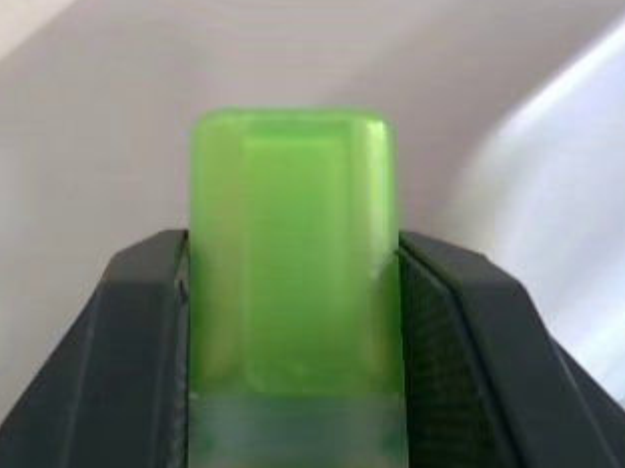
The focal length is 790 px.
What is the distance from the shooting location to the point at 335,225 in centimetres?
8.9

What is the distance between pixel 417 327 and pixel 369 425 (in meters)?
0.011

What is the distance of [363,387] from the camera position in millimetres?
84

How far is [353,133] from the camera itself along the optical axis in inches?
3.64

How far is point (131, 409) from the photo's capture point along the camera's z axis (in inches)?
2.46

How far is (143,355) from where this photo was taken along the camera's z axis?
0.067 metres

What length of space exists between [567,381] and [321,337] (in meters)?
0.027

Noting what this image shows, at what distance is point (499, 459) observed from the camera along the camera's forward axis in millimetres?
63

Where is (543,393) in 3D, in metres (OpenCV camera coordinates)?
(0.018, 0.013, 0.066)

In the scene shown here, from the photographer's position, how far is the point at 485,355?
0.069 meters

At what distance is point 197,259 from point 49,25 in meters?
0.186

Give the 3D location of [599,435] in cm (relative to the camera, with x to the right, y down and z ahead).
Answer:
(2.2, 1.6, 6.4)

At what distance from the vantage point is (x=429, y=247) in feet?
0.299

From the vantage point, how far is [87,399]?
6.3cm

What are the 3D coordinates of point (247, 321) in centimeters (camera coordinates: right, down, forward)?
(-0.7, 0.9, 8.5)
